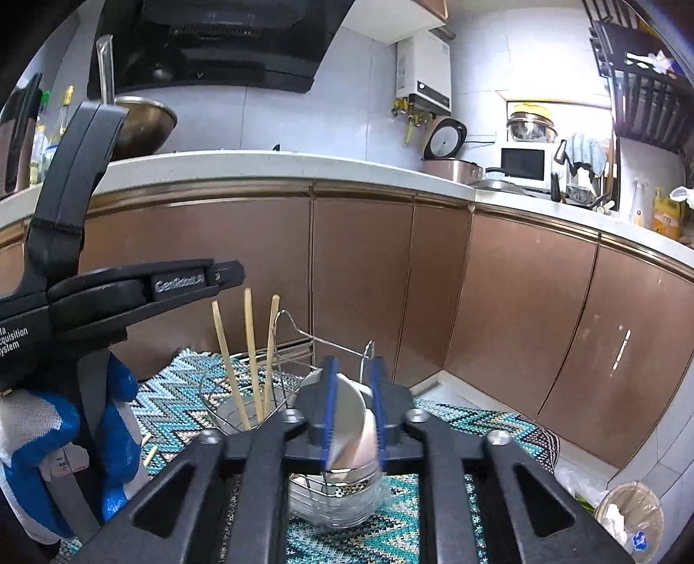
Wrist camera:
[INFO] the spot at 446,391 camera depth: 1.028 m
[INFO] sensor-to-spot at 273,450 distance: 0.064 m
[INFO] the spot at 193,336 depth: 0.418 m
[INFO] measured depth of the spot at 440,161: 1.154 m
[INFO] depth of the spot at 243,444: 0.068 m
